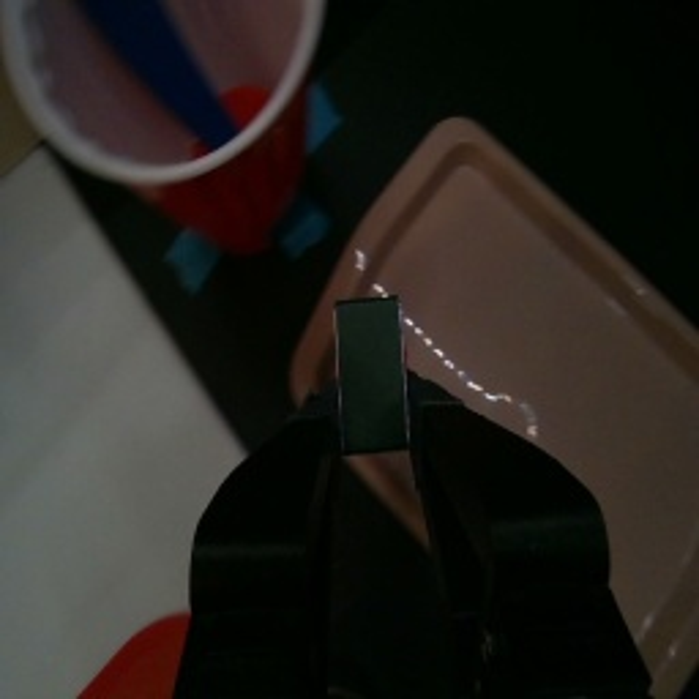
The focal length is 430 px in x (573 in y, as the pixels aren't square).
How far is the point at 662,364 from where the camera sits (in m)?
0.231

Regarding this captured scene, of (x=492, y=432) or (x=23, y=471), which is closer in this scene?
(x=492, y=432)

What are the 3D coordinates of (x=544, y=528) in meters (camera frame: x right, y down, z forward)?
(0.032, 0.022, 0.071)

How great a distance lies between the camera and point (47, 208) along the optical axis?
0.231 m

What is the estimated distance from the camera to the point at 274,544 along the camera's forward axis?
0.071m

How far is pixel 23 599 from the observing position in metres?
0.207

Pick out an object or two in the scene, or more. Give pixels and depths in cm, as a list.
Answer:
- pink plate [561, 260]: 23.5 cm

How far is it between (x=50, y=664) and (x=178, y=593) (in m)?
0.064

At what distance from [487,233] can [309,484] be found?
185 mm

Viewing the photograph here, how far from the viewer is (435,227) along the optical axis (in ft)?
0.773

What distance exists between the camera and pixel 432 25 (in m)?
0.252

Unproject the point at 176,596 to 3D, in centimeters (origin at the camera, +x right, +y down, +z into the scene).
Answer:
(-8.8, 9.2, 21.1)

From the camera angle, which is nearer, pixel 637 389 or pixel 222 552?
pixel 222 552

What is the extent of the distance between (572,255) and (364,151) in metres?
0.123

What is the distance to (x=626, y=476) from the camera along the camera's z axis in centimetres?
22.5

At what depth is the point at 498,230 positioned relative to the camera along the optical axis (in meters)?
0.235

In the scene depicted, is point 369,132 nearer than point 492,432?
No

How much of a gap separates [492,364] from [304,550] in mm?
178
